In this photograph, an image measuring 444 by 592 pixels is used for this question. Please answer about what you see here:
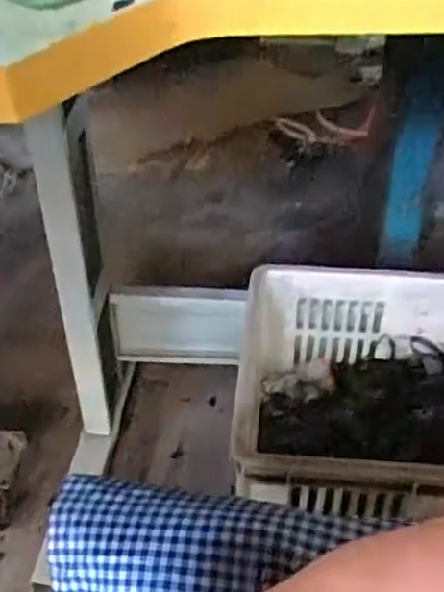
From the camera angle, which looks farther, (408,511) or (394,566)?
(408,511)

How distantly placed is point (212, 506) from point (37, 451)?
0.69m

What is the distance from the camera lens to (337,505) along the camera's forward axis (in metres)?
0.72

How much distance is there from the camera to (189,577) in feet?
1.39

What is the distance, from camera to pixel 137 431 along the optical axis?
1.17m

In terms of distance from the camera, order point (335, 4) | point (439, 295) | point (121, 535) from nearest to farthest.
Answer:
point (121, 535) → point (335, 4) → point (439, 295)

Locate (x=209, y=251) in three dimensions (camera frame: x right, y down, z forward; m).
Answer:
(-0.027, -0.093, 1.596)

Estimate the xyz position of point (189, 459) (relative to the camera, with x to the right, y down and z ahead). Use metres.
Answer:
(-0.054, 0.276, 1.207)

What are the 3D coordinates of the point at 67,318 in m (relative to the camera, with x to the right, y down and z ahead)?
(-0.207, 0.031, 0.969)

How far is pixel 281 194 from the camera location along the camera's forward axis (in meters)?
1.59

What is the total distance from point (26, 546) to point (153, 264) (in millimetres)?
704

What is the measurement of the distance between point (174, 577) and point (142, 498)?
0.217 feet

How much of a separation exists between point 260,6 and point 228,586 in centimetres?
38.6

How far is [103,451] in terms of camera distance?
1132 mm

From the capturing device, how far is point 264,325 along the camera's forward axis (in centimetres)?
103.7

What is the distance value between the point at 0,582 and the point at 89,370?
0.33m

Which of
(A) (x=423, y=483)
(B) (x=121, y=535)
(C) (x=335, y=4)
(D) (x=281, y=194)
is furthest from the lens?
(D) (x=281, y=194)

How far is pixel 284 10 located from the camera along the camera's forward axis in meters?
0.53

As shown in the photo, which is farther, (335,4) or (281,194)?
(281,194)

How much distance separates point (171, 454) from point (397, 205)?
75.9 cm

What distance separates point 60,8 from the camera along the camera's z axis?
19.88 inches

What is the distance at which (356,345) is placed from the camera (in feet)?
3.42

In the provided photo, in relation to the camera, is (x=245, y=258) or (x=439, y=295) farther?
(x=245, y=258)
